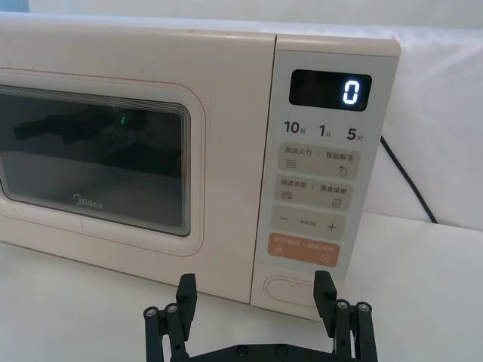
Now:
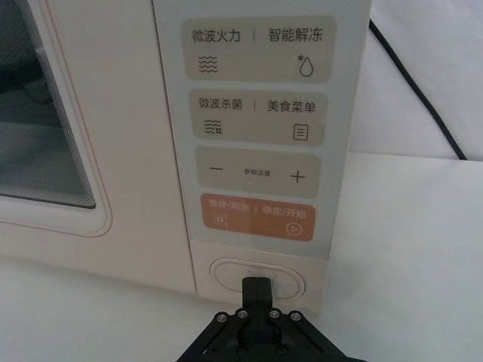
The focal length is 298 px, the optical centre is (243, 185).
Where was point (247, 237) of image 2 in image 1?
[295, 263]
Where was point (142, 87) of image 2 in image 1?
[248, 170]
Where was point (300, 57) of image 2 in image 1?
[341, 167]
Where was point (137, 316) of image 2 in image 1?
[204, 317]
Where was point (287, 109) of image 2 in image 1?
[330, 191]
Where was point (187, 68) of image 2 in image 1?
[278, 164]
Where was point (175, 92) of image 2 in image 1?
[268, 174]
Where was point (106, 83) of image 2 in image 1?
[226, 164]
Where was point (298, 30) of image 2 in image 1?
[341, 155]
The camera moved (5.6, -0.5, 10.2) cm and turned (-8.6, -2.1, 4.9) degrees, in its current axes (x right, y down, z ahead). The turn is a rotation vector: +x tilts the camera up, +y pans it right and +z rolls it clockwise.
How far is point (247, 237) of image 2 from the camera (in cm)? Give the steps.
Match in image 1: (295, 263)
Lens distortion: small
Without the rotation = (295, 263) rotated by (8.6, 2.1, -4.9) degrees = (309, 212)
Parallax in x = 309 - 247 = 62 px
Pixels from centre = 309 - 243 = 66 px
Depth = (focal length × move right - pixels from centre × move ahead) / parallax = (298 × 5.6 - 66 × 10.2) / 62 = (1668.8 - 673.2) / 62 = 995.6 / 62 = 16.1 cm
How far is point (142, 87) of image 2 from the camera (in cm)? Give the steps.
Match in image 1: (248, 170)
Lens distortion: small
Without the rotation = (248, 170) rotated by (8.6, 2.1, -4.9) degrees = (256, 124)
Parallax in x = 256 - 142 = 114 px
Pixels from centre = 256 - 243 = 13 px
Depth = (focal length × move right - pixels from centre × move ahead) / parallax = (298 × 5.6 - 13 × 10.2) / 114 = (1668.8 - 132.6) / 114 = 1536.2 / 114 = 13.5 cm
